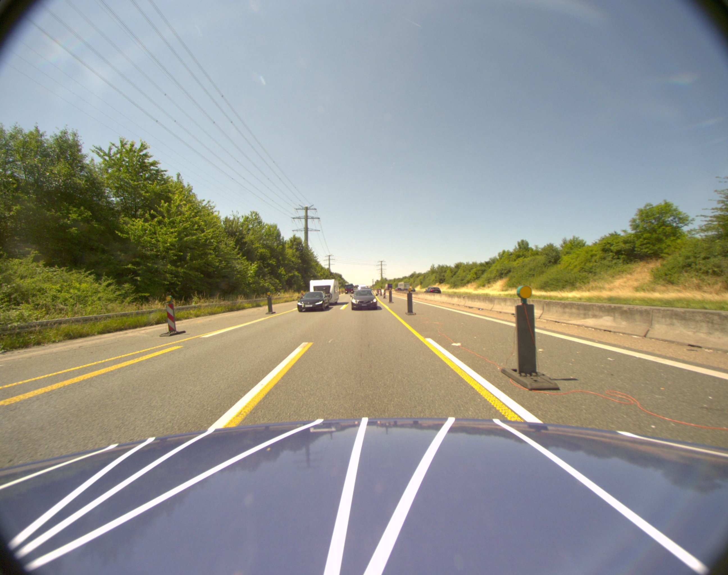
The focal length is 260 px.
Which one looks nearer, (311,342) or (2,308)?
(311,342)

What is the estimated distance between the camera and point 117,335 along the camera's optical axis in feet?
35.7

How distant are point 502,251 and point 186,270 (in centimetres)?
7854

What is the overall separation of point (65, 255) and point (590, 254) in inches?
2122

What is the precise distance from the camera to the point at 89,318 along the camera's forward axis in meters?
11.1

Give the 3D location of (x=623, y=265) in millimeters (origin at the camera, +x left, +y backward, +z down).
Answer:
(-32085, -31760, -3104)

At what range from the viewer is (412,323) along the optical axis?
1147 centimetres

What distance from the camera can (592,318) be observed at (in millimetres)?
8419

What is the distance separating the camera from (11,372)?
5897mm

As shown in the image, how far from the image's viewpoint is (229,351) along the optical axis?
7208 millimetres

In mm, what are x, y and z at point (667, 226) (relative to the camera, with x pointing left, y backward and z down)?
(-35184, -29749, -7401)

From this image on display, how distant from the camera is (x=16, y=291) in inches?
405

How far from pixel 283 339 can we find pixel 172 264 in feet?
61.6

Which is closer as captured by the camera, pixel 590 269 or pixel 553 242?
pixel 590 269

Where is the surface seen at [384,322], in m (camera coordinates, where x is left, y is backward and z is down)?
(-0.92, -12.04, 1.50)

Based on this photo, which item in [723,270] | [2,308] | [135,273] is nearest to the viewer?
[2,308]

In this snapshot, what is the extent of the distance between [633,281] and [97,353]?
43426 mm

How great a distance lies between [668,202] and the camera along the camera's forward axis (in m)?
28.8

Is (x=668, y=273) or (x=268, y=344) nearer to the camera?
(x=268, y=344)

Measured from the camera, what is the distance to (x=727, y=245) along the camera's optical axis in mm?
21843

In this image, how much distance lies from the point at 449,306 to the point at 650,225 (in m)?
29.0

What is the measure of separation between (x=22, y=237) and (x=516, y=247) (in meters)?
79.5

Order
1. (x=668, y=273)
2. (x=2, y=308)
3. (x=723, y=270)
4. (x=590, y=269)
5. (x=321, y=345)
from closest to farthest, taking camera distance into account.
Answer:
(x=321, y=345)
(x=2, y=308)
(x=723, y=270)
(x=668, y=273)
(x=590, y=269)
